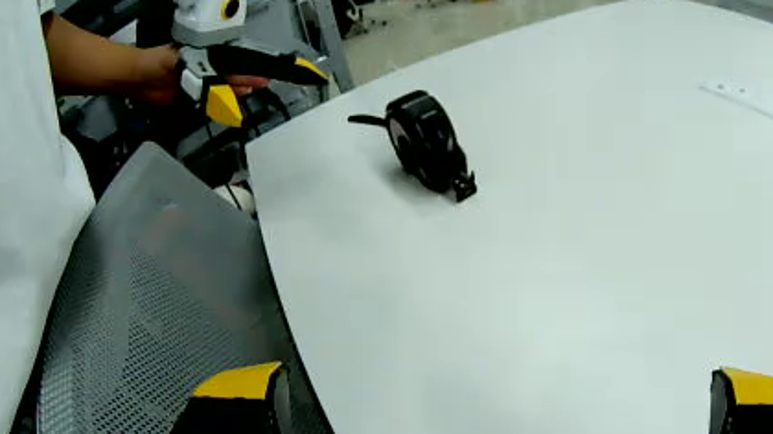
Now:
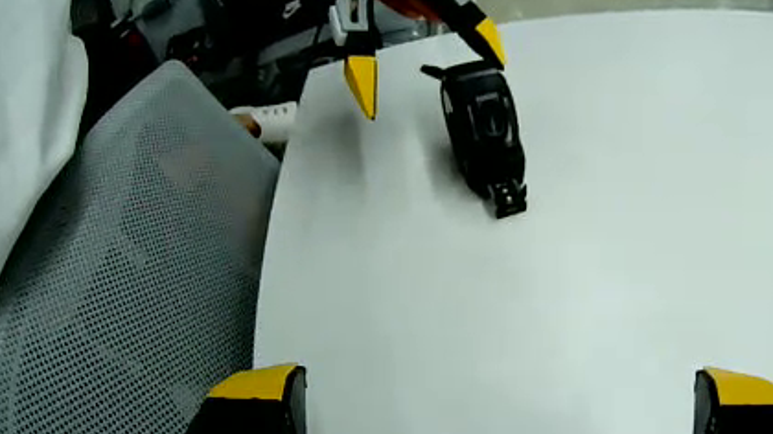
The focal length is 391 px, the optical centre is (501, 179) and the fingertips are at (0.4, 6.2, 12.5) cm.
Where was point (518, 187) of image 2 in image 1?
[466, 176]
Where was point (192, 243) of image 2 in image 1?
[211, 300]
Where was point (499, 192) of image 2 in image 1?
[454, 182]
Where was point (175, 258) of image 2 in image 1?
[202, 314]
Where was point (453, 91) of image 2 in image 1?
[401, 117]
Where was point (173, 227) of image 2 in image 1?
[192, 287]
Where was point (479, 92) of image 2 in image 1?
[422, 112]
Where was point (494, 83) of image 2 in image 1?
[430, 104]
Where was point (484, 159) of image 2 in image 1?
[435, 163]
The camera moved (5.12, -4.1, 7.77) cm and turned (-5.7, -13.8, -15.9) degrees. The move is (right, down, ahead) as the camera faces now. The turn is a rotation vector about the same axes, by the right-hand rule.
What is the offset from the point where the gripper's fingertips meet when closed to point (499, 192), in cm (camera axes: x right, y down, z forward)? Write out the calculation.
Match in image 1: (454, 182)
Lens distortion: small
With the camera's turn undone = (454, 182) rotated by (5.7, 13.8, 15.9) degrees = (554, 143)
Shift in x = 554 - 499 = 55 px
Pixels from centre = 554 - 501 = 53 px
Depth = (focal length * move right - pixels from centre * move ahead) / shift = (391 * 5.12 - 53 * 7.77) / 55 = (2001.92 - 411.81) / 55 = 1590.11 / 55 = 28.9 cm
Right of the camera = (x - centre x) * depth / focal length = (499 - 501) * 28.9 / 391 = -0.1 cm
Down from the camera = (y - centre y) * depth / focal length = (192 - 179) * 28.9 / 391 = 1.0 cm
From the fingertips = (right, down, depth) - fingertips = (-0.1, 1.0, 28.9) - (0.4, 6.2, 12.5) = (-0.5, -5.2, 16.4) cm
Between the fingers? no
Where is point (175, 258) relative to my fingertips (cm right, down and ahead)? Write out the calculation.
Match in image 1: (202, 314)
Lens distortion: too large to triangulate
Depth by eye ≈ 20.7 cm
Right of the camera ≈ -23.7 cm
Down from the camera ≈ 5.8 cm
From the fingertips = (right, down, depth) - fingertips = (-23.7, 5.8, 20.7) - (0.4, 6.2, 12.5) = (-24.1, -0.4, 8.2) cm
Between the fingers? no
